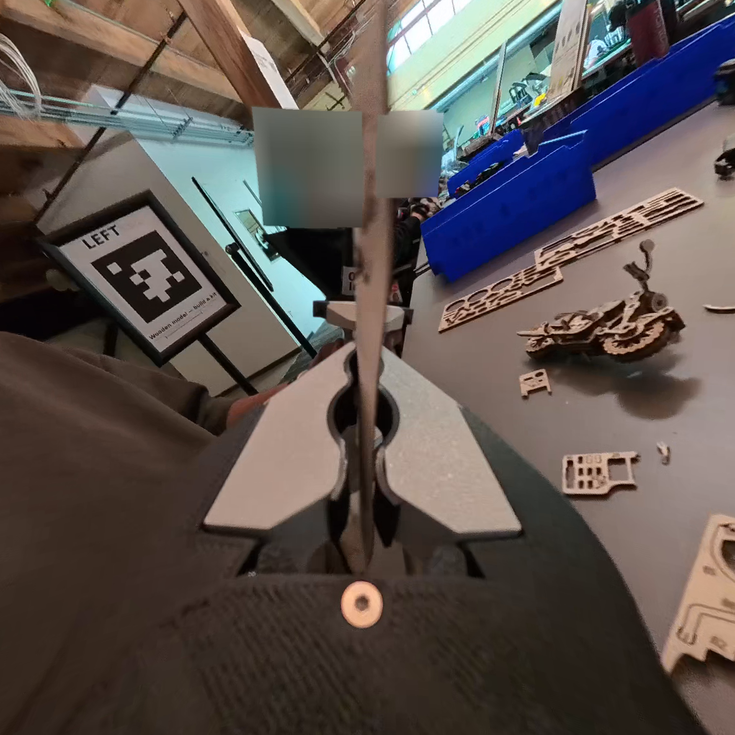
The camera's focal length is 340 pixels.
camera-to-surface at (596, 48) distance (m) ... 4.0
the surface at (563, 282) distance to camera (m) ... 0.4
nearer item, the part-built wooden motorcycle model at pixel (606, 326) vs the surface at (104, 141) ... part-built wooden motorcycle model at pixel (606, 326)
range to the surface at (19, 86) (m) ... 2.6
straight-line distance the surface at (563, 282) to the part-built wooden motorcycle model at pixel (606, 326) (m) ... 0.2
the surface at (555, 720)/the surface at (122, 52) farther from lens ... surface at (122, 52)
